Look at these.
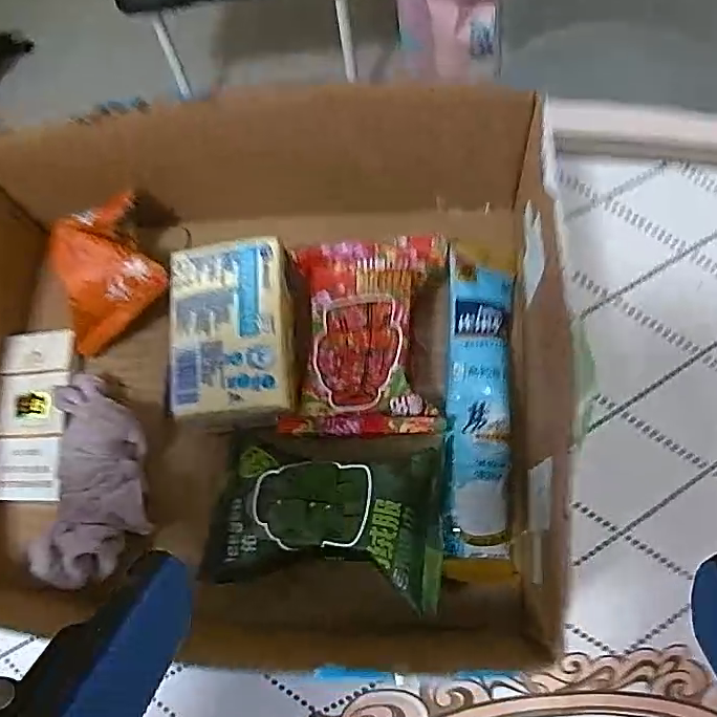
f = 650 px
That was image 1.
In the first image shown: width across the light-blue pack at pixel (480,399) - 0.034 metres.
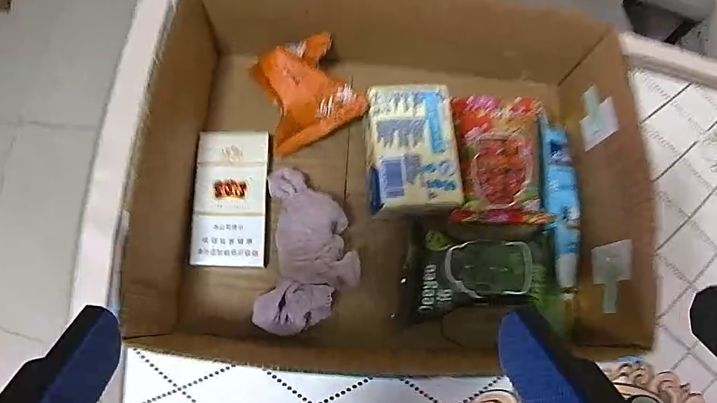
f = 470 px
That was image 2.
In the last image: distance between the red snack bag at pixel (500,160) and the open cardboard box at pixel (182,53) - 0.256 metres.
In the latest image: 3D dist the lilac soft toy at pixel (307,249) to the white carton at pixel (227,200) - 0.082 metres.
